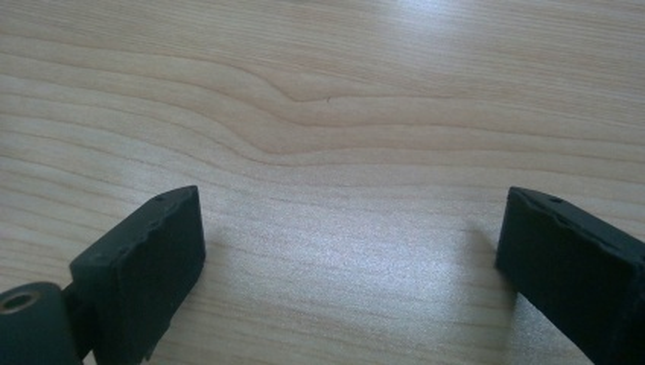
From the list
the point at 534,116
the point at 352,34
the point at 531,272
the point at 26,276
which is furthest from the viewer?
the point at 352,34

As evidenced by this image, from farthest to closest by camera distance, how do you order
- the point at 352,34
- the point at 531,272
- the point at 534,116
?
the point at 352,34 > the point at 534,116 > the point at 531,272

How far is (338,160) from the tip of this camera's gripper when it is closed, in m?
0.01

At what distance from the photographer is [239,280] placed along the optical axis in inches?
3.77

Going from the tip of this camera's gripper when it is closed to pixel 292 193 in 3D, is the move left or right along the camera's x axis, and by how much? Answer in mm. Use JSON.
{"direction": "left", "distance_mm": 18}

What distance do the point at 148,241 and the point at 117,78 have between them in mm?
100

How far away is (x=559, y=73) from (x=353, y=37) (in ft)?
0.28

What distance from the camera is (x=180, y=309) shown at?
0.09 m

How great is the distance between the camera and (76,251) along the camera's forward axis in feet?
0.33

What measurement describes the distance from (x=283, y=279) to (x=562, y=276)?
67mm

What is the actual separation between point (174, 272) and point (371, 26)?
0.13 m

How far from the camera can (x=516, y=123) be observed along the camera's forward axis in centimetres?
12.0

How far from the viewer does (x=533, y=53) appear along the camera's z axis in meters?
0.14

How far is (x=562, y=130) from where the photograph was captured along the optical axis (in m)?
0.12

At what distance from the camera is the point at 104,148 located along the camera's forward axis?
11.7 centimetres

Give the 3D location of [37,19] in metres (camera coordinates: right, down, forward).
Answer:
(-0.129, -0.074, 0.149)

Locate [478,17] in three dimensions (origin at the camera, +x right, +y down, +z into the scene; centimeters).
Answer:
(7.0, -7.4, 14.7)

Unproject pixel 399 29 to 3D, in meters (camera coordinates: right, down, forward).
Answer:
(0.034, -0.066, 0.144)

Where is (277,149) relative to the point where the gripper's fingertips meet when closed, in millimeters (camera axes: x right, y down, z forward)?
(-24, -18, 3)

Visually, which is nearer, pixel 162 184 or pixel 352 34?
pixel 162 184

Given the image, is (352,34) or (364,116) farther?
(352,34)

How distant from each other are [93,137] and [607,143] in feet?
0.60

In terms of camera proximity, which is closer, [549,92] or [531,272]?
[531,272]

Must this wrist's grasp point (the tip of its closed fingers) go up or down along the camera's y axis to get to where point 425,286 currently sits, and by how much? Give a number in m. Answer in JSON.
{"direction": "down", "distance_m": 0.023}

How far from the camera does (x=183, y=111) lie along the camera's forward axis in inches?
4.87

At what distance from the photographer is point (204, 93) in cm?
12.8

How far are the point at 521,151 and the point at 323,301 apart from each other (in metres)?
0.09
